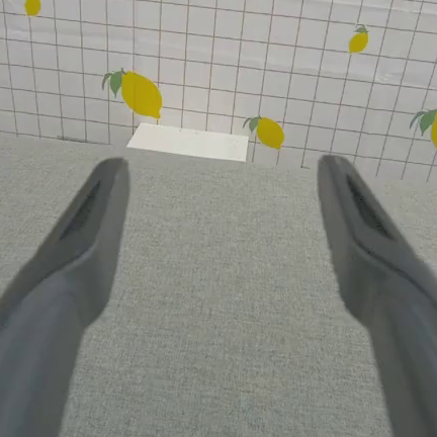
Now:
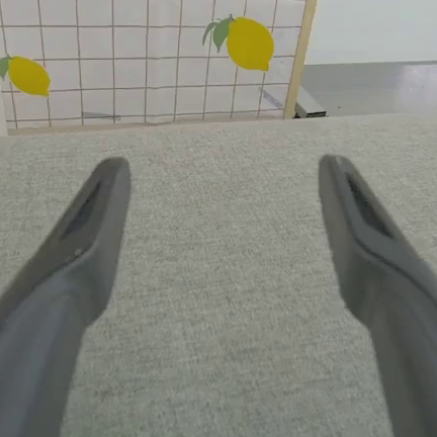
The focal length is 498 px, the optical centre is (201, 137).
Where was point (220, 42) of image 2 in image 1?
[424, 128]
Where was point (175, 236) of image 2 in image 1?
[415, 224]
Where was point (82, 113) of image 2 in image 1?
[301, 166]
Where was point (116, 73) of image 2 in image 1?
[335, 140]
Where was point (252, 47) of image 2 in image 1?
out of view
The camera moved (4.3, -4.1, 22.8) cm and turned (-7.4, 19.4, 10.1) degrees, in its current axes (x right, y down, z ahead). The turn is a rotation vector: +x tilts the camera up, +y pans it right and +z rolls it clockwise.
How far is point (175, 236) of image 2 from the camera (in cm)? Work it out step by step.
In image 1: (415, 224)
Lens distortion: small
Without the rotation = (415, 224) rotated by (7.4, -19.4, -10.1) degrees = (239, 133)
Parallax in y = 133 - 236 = -103 px
Pixels from centre = 133 - 137 = -4 px
Depth = (focal length * move down - pixels from centre * move ahead) / parallax = (498 * (-4.1) - (-4) * 22.8) / (-103) = (-2041.8 - (-91.2)) / (-103) = -1950.6 / (-103) = 18.9 cm
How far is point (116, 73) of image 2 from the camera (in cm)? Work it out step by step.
In image 1: (335, 140)
Lens distortion: small
Without the rotation = (335, 140) rotated by (7.4, -19.4, -10.1) degrees = (157, 68)
Parallax in x = 157 - 116 = 41 px
Pixels from centre = 157 - 201 = -44 px
Depth = (focal length * move right - pixels from centre * move ahead) / parallax = (498 * 4.3 - (-44) * 22.8) / 41 = (2141.4 - (-1003.2)) / 41 = 3144.6 / 41 = 76.7 cm
